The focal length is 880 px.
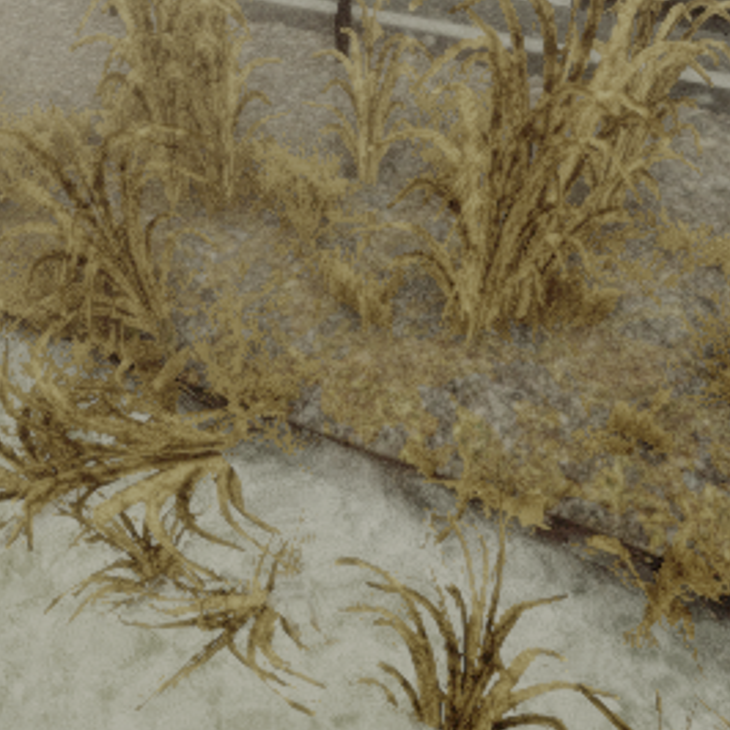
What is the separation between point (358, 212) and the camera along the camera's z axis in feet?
16.8

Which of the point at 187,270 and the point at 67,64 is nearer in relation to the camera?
the point at 187,270

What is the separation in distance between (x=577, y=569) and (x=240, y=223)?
2.46 meters

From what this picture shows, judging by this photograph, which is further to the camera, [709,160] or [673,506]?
[709,160]

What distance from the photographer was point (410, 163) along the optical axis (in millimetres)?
5472

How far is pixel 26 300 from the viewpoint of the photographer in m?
4.42

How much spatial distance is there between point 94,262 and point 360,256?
5.86 feet

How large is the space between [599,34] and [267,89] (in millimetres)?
2521

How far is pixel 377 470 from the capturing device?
425 centimetres

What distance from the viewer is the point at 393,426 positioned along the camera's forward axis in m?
4.28

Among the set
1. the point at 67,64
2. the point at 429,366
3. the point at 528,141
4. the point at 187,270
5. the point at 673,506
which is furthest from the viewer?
the point at 67,64

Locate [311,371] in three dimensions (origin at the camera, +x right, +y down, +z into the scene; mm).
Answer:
(-282, -3, 4406)

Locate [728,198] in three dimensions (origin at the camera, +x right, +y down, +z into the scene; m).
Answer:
(2.13, -1.04, 5.39)

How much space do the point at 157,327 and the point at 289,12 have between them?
3.36 meters

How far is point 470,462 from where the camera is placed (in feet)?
13.8

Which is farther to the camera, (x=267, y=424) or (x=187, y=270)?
(x=187, y=270)

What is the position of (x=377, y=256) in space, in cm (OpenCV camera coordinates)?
(5, -63, 486)

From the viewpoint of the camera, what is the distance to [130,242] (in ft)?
12.7

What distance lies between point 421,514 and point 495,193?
4.89 ft

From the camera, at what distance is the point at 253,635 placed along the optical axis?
11.0ft

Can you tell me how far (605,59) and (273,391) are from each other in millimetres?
2074

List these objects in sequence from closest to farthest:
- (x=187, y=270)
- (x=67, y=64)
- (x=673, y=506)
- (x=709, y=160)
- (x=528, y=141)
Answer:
(x=528, y=141) < (x=673, y=506) < (x=187, y=270) < (x=709, y=160) < (x=67, y=64)

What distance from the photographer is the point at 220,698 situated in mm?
4100
